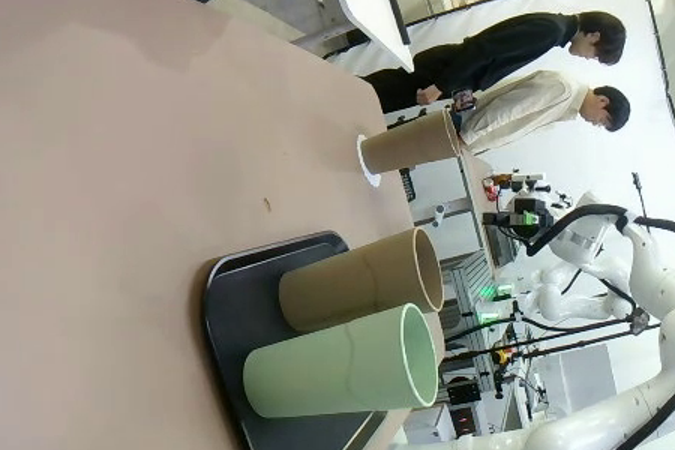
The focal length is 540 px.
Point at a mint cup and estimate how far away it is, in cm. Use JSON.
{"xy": [365, 363], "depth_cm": 40.8}
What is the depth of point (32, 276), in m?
0.266
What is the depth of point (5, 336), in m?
0.239
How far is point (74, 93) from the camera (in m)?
0.315
